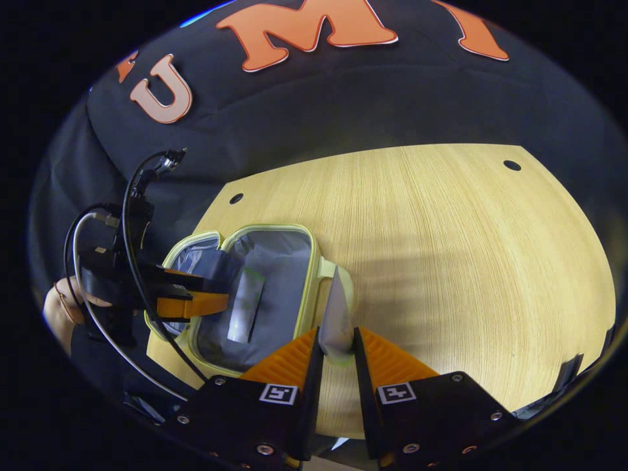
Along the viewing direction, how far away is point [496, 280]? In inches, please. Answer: 9.2 inches.
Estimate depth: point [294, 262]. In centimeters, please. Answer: 40.6 centimeters.
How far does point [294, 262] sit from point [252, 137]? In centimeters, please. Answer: 45.8 centimeters.
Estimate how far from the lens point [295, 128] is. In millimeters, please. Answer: 530 millimeters.
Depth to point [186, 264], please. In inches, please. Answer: 19.7 inches.
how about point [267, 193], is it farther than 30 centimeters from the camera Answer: Yes.
